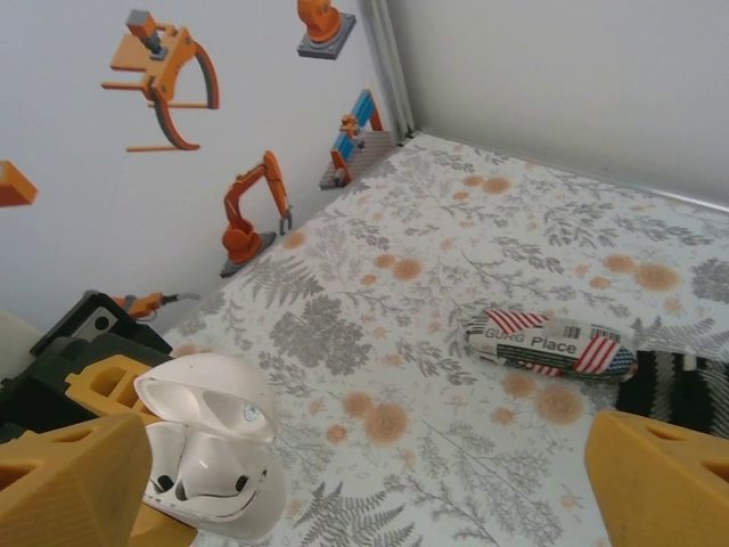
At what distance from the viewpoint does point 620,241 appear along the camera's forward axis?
548 millimetres

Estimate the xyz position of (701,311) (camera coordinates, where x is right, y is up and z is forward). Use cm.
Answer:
(34.5, -4.0, 45.7)

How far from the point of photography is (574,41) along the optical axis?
0.591 m

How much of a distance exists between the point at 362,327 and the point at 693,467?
1.674 ft

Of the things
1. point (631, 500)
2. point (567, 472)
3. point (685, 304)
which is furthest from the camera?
point (685, 304)

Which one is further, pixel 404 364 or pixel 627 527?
pixel 404 364

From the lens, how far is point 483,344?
473mm

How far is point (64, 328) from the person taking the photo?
0.186 meters

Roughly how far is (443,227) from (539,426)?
0.319 meters

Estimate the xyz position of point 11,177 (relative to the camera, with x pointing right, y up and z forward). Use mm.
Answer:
(-429, 116, 539)

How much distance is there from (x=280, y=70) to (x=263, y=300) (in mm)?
367

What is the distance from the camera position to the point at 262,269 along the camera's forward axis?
0.715 metres

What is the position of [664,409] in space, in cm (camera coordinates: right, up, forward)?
(26.9, -12.3, 40.0)

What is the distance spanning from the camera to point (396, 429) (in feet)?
1.534

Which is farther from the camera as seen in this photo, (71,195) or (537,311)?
(71,195)

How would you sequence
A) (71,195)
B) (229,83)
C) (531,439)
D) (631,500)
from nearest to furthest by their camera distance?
(631,500)
(531,439)
(71,195)
(229,83)

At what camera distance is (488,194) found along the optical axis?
680mm

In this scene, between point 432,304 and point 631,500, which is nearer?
point 631,500

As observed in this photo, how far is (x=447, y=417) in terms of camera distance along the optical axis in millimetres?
460

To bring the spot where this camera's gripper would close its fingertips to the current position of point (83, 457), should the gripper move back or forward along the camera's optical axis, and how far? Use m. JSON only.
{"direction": "back", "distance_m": 0.020}

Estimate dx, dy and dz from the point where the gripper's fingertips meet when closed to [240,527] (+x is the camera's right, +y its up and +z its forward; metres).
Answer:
(-0.033, -0.031, 0.021)

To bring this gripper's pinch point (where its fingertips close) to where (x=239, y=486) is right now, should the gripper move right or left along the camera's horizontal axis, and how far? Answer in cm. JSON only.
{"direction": "left", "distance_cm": 3.2}

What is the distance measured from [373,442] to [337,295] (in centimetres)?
22.2

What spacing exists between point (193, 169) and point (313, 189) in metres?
0.235

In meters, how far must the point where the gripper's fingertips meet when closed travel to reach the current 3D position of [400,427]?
0.396

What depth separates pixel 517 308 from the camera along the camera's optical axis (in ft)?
1.721

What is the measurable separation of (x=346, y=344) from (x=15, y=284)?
446 millimetres
